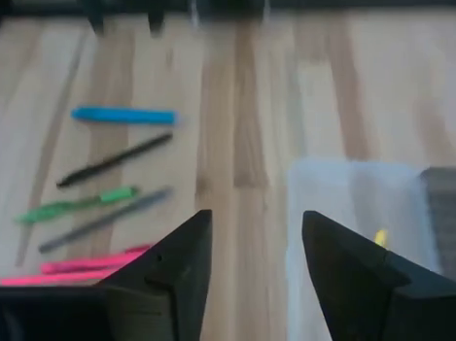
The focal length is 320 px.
**Question:** How far must the end effector move forward until its tips are level with the yellow marker located at [381, 234]? Round it.
**Answer:** Only counting the approach direction, the yellow marker located at [381, 234] is forward of the fingertip plane by 18 cm.

**Question:** What lateral and vertical jog brings the TCP onto the line toward the yellow marker located at [381, 234]? Round it.
**Answer:** The end effector points straight at the yellow marker located at [381, 234] after shifting 15 cm right and 12 cm down.

